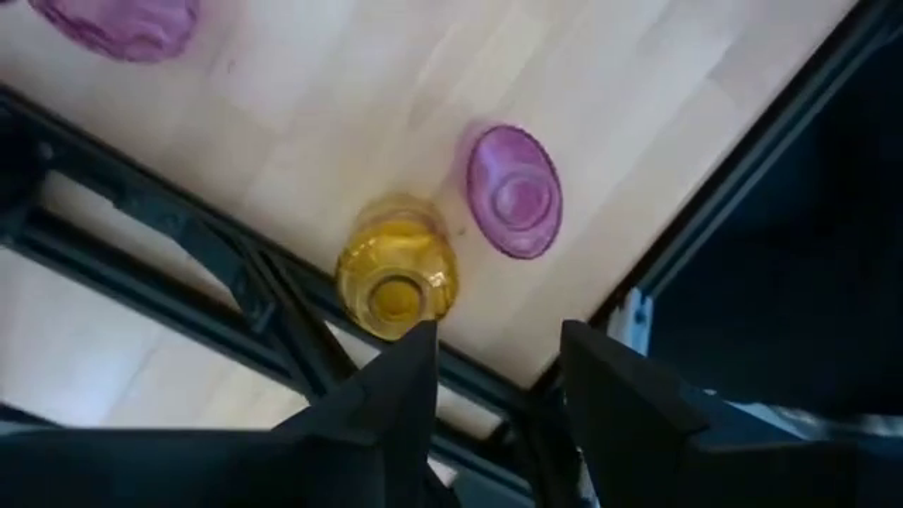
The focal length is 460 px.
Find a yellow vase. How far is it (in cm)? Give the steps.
Position in the image: (397, 265)
Opposite edges: (338, 292), (448, 240)
Size in pixels = sqrt((448 - 338)**2 + (292 - 240)**2) = 122 px
Physical size ~ 5.9 cm
Depth = focal length * physical size / size in pixels = 460 * 5.9 / 122 = 22.2 cm
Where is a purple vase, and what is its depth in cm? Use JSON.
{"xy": [120, 21], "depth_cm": 20.5}
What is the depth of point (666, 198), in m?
0.308
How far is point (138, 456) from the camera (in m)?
0.035
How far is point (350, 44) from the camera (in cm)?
25.3
